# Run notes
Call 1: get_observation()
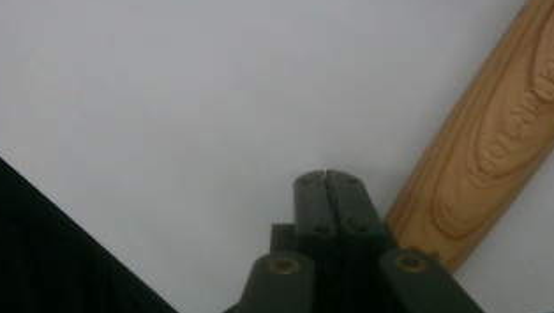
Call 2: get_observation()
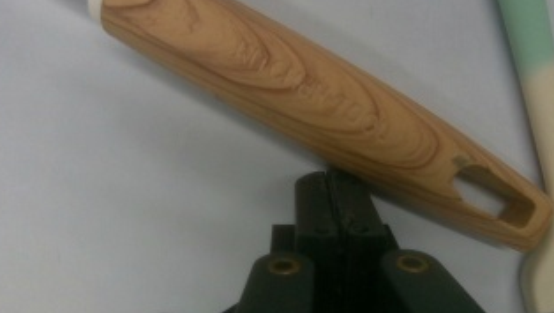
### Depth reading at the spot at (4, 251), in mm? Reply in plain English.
It's roughly 137 mm from the lens.

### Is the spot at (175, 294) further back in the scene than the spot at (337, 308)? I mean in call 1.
Yes.

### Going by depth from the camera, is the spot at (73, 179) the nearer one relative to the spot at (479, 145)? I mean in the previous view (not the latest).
No.

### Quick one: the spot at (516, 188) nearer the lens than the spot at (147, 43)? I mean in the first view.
Yes.

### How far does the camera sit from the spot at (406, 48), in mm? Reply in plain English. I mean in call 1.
The depth is 128 mm.

